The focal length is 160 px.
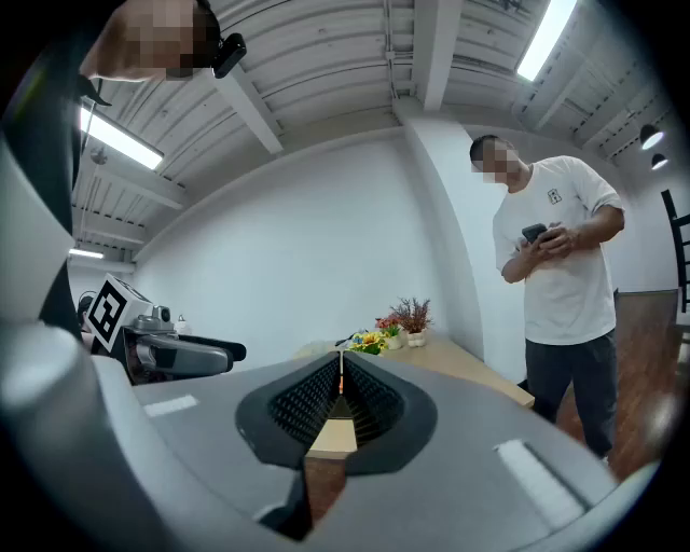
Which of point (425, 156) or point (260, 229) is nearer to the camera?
point (425, 156)

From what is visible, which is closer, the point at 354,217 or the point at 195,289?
the point at 354,217

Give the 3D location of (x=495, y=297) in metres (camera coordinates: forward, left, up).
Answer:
(0.869, -1.030, -0.172)

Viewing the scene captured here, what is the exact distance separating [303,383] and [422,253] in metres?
1.338

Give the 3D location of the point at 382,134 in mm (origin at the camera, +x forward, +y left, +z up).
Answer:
(1358, -388, 1419)

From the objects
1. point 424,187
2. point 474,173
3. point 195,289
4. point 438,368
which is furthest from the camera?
point 195,289

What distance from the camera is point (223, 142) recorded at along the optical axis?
1291 mm

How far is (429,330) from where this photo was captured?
3.268ft

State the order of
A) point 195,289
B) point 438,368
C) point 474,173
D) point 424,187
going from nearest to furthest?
1. point 438,368
2. point 474,173
3. point 424,187
4. point 195,289

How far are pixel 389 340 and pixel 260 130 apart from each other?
2.044 meters

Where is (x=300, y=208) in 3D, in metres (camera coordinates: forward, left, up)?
(1.440, 0.415, 0.595)

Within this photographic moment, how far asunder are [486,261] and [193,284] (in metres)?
2.948

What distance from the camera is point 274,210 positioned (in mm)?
1487

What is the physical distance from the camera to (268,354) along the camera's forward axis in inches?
53.20

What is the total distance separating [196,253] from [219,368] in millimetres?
2328

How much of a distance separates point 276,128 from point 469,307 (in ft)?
8.200

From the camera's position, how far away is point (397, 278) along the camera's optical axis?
1.232 meters

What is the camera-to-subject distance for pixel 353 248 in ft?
4.327

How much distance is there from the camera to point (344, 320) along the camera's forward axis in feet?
4.139

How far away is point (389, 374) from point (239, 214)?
79.25 inches

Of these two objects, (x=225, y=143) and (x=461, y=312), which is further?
(x=225, y=143)

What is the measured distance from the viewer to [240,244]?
4.966ft

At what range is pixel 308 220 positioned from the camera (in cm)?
141.3
